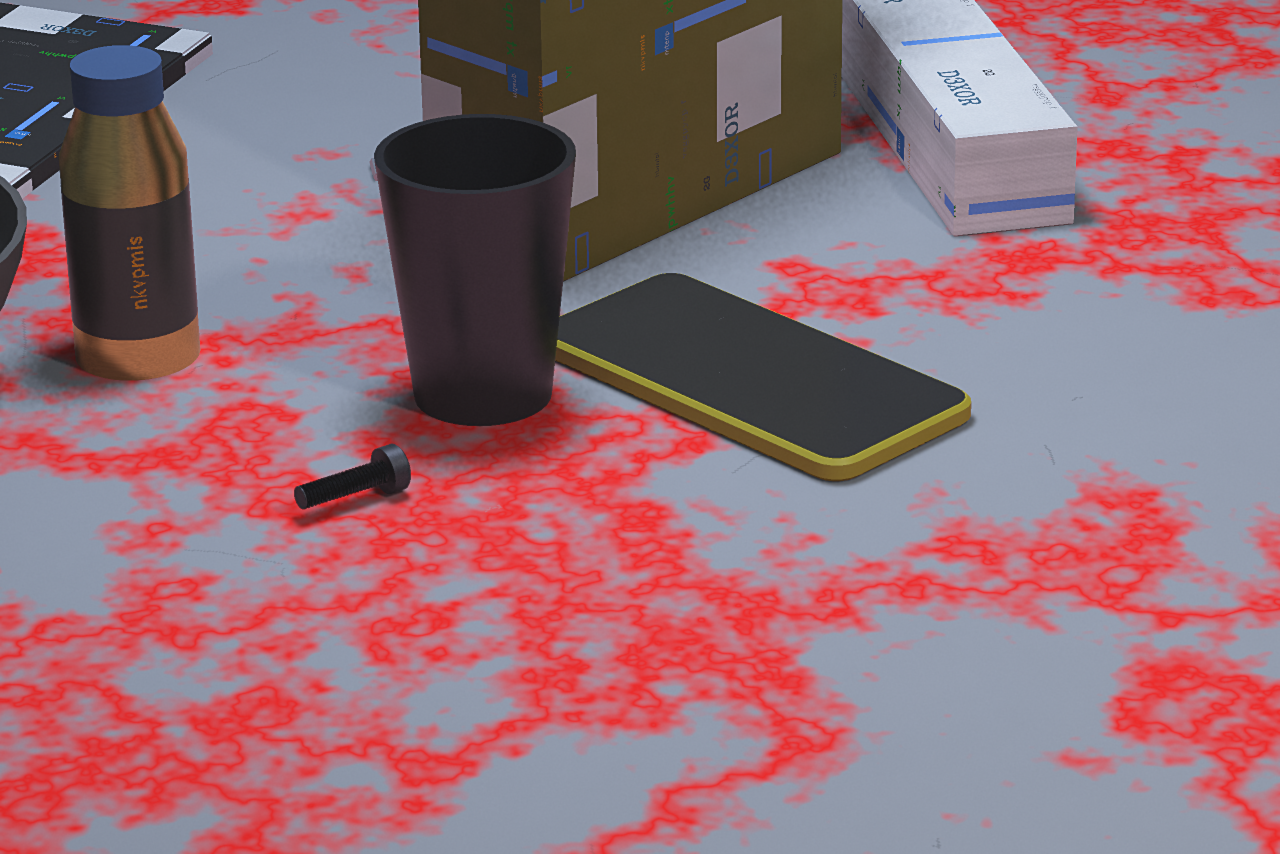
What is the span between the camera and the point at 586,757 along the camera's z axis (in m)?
1.145

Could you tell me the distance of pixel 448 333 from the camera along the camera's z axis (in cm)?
131.0

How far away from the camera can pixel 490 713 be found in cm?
116.7

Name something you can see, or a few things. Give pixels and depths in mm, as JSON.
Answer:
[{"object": "box", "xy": [962, 113], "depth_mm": 1457}, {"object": "cup", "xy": [478, 259], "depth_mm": 1293}]

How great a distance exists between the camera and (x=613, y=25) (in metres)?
1.404

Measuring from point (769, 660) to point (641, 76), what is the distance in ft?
0.996

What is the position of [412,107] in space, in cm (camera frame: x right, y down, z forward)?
(-8.8, -12.4, 157.1)

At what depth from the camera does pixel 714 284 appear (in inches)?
56.05

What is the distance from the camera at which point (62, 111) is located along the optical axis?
5.078 ft

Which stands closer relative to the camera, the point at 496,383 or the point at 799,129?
the point at 496,383

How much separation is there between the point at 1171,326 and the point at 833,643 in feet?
0.811

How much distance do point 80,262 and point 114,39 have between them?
0.285m

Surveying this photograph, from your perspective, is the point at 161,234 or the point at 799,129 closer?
the point at 161,234

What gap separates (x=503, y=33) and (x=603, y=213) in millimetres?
80

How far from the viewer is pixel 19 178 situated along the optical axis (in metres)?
1.494

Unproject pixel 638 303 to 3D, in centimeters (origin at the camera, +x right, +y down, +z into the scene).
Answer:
(-0.1, -4.2, 139.1)

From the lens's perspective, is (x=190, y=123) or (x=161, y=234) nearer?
(x=161, y=234)

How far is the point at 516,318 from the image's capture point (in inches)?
51.54
